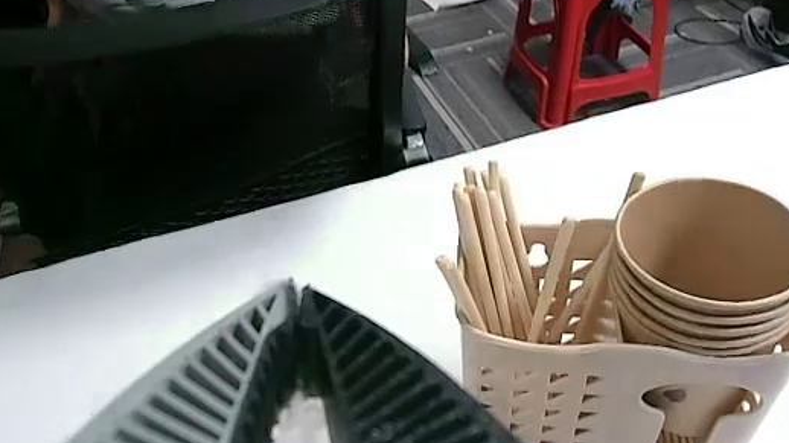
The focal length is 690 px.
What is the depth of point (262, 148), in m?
0.842
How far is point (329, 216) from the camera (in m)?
0.582
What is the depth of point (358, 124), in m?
0.844
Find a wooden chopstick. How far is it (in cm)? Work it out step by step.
Position in the image: (460, 290)
Edge pixels: (442, 256), (478, 328)
Span in pixels = √((478 - 442)² + (328 - 256)²) = 80 px
Real span ≈ 3.6 cm
Depth = focal length · real span / span in pixels = 690 · 3.6 / 80 = 31.1 cm
